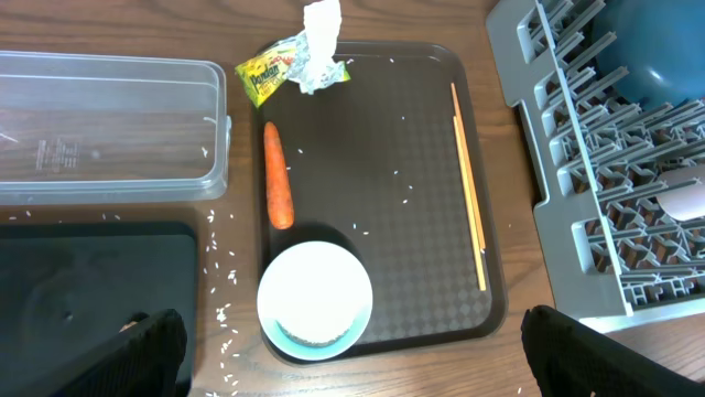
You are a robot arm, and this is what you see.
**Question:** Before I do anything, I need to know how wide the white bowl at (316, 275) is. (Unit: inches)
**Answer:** 4.7

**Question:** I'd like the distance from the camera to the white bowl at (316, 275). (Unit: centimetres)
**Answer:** 40.3

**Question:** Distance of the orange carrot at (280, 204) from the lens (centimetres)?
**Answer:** 40.7

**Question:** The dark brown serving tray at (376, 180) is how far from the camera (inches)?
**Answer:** 18.3

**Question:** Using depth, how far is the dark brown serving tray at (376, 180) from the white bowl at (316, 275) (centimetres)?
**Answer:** 14.4

